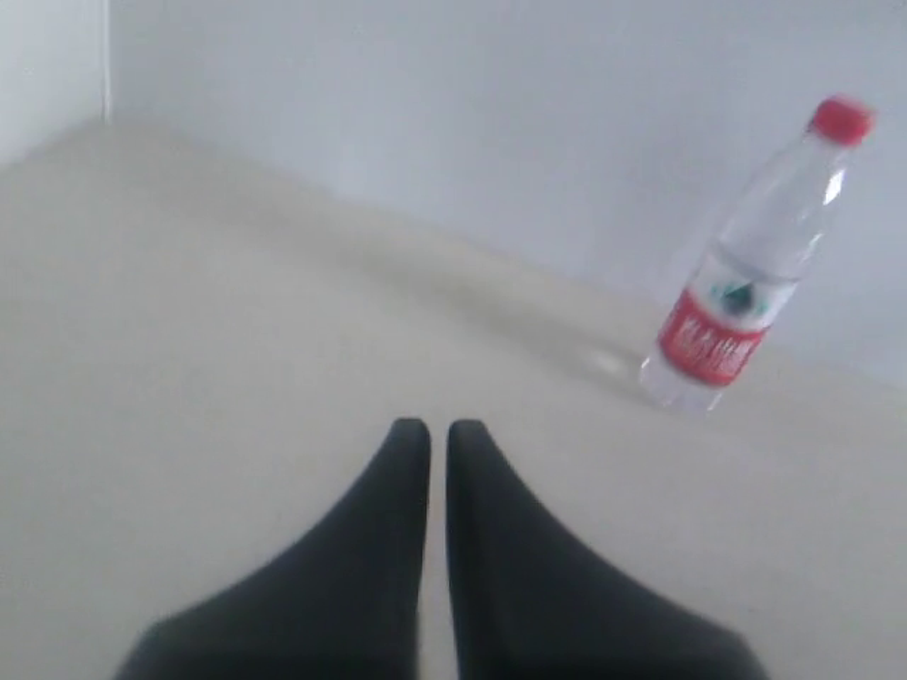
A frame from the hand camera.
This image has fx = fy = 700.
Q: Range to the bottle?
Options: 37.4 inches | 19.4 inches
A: 19.4 inches
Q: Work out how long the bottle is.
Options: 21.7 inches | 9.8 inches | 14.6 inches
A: 9.8 inches
